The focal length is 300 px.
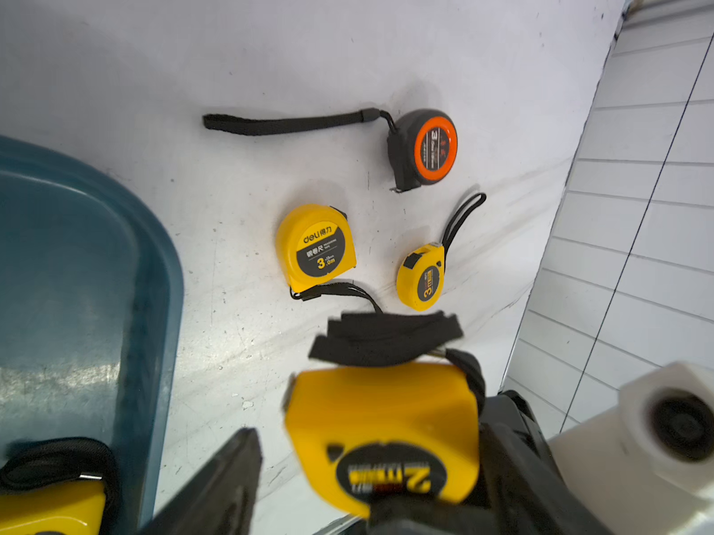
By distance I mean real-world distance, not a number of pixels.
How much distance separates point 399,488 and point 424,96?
0.880 feet

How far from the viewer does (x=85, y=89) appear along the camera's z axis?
14.3 cm

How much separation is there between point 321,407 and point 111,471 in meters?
0.181

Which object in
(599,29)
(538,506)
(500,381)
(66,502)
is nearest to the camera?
(538,506)

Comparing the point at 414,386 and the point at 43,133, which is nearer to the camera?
the point at 414,386

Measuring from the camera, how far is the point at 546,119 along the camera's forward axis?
39.9cm

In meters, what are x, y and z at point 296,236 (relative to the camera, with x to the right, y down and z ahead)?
(-0.039, -0.019, 0.198)

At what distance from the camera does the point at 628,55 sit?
470 mm

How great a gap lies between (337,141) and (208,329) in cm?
15.8

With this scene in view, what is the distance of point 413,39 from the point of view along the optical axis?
0.781 feet

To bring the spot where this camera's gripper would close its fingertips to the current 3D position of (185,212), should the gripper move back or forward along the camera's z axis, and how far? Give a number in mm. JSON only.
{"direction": "forward", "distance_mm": 86}

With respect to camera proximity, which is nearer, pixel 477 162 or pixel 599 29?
pixel 477 162

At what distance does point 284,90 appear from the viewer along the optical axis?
0.193 meters

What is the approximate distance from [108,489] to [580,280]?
64.7cm

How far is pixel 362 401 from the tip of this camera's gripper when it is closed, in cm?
1.0

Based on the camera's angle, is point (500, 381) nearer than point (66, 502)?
No

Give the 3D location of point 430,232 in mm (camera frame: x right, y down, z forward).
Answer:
(80, -36, 322)

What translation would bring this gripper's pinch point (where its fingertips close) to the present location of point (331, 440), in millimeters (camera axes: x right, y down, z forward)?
(-9, 1, 1)

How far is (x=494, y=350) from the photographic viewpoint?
0.529m

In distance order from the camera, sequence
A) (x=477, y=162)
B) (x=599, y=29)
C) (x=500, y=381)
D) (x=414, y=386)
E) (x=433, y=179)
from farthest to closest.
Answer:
(x=500, y=381)
(x=599, y=29)
(x=477, y=162)
(x=433, y=179)
(x=414, y=386)

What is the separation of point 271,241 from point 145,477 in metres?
0.141

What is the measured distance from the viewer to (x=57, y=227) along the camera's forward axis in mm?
150

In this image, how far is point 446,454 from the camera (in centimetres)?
9.6

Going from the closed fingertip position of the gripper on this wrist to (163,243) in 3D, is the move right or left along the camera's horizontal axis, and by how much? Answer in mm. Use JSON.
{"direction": "left", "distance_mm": 81}

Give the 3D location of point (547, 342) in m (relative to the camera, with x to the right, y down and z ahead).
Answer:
(0.356, 0.131, 0.558)

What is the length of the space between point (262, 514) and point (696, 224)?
655 millimetres

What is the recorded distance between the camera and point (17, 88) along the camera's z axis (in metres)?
0.131
